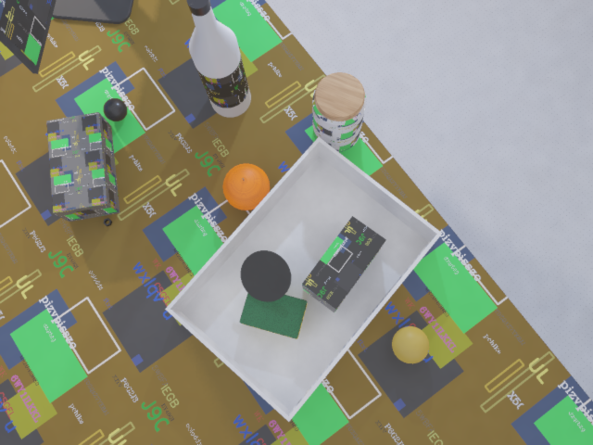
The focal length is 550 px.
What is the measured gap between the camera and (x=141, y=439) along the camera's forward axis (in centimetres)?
90.6

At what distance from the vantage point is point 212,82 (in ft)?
2.962

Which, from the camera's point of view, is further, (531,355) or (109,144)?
(109,144)

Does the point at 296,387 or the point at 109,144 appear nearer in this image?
the point at 296,387

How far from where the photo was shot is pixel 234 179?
927mm

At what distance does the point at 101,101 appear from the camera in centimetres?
104.9

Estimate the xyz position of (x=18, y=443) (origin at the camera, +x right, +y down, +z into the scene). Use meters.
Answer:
(-0.458, 0.365, 0.912)

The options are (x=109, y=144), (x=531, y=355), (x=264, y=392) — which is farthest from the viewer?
(x=109, y=144)

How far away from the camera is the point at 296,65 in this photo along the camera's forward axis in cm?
105.2

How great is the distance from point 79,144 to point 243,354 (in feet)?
1.513

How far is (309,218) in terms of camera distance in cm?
97.9

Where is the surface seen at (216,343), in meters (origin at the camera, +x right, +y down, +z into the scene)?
(-0.136, 0.205, 0.935)

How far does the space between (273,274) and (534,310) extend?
3.697ft

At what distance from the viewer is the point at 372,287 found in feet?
3.108

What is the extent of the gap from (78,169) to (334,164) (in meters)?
0.445

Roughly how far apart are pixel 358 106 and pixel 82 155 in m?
0.479

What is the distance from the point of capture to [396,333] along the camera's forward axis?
2.958ft

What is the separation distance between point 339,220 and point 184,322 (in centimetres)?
31.7

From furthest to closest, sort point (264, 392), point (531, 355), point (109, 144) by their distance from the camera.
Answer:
point (109, 144) → point (531, 355) → point (264, 392)

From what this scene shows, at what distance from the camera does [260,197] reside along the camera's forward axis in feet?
3.073

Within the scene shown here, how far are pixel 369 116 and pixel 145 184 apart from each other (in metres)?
1.042

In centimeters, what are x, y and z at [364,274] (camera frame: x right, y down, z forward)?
(11.7, 9.0, 95.3)

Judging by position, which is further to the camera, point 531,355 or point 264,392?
point 531,355
